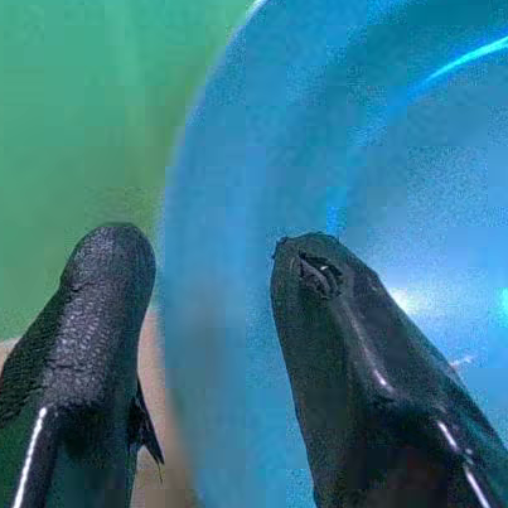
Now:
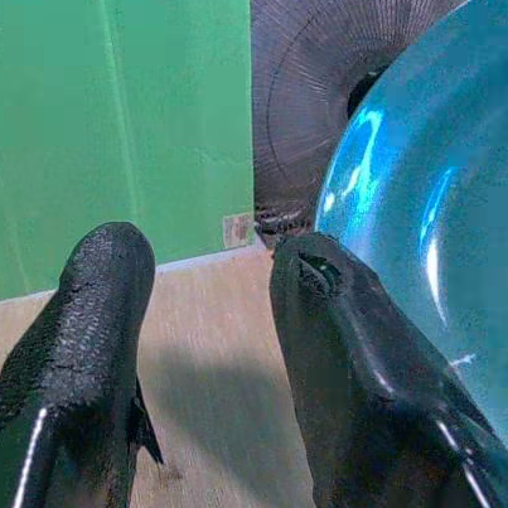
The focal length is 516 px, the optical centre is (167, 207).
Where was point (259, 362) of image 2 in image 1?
hidden
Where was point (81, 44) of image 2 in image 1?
[100, 53]
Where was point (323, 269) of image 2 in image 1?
on the gripper
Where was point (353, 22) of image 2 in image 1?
hidden
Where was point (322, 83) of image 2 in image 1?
hidden
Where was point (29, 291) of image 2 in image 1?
hidden
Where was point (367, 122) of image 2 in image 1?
moved
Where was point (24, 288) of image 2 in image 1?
hidden
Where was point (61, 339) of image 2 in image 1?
on the gripper
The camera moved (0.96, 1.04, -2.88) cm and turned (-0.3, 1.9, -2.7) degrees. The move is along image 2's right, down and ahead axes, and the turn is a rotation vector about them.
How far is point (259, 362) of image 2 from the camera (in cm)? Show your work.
Match in image 1: hidden, so can't triangulate
Estimated depth ≈ 29.9 cm
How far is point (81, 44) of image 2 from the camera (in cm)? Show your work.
Match in image 1: (100, 53)
Lens distortion: small
With the camera's turn undone = (100, 53) rotated by (0.3, -1.9, 2.7) degrees = (90, 46)
Parallax in x = 90 - 81 = 9 px, too small to triangulate
Estimated depth ≈ 31.3 cm
